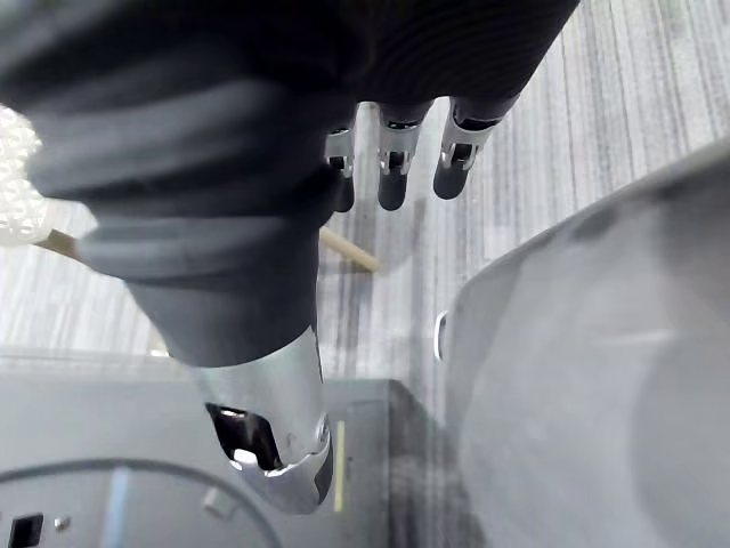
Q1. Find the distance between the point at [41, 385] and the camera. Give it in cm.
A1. 20 cm

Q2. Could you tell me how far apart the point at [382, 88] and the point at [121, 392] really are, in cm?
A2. 25 cm

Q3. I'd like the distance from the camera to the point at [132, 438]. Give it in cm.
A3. 23 cm

